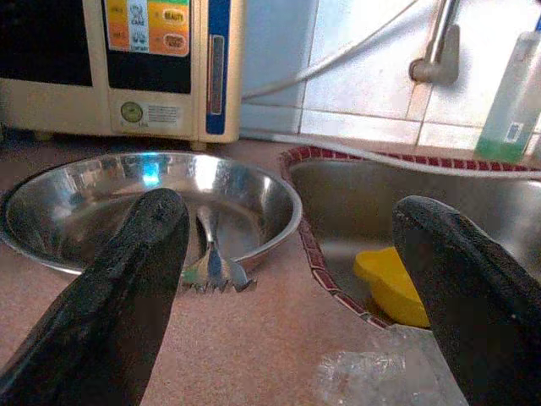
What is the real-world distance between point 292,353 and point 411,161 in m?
0.369

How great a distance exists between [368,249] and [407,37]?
0.302 metres

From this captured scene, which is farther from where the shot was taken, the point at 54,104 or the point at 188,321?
the point at 54,104

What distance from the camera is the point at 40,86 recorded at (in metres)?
0.292

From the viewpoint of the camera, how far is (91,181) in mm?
231

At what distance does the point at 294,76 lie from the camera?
1.530ft

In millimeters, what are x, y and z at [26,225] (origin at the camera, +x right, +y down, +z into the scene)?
(-129, 11, 175)

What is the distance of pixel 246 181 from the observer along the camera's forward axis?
0.255 meters

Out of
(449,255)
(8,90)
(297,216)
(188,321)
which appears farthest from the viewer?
(8,90)

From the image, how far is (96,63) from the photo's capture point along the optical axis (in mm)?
289

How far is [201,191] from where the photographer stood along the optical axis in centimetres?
26.2

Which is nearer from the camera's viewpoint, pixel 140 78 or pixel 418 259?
pixel 418 259

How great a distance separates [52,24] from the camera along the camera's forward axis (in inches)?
10.79

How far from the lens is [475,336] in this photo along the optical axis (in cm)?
6.7

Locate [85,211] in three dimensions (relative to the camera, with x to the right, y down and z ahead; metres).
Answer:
(-0.122, 0.005, 0.218)

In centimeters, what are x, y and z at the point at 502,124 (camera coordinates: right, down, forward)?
(33.1, -11.4, 47.9)

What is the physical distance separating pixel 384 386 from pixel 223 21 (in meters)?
0.296

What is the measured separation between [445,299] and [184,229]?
0.218 feet

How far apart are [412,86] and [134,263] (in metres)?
0.523

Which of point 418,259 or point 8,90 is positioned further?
point 8,90

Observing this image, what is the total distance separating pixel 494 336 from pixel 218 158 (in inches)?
8.94

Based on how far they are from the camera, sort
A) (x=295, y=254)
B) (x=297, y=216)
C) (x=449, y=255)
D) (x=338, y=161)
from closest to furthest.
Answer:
1. (x=449, y=255)
2. (x=297, y=216)
3. (x=295, y=254)
4. (x=338, y=161)

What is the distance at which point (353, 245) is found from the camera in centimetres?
46.2
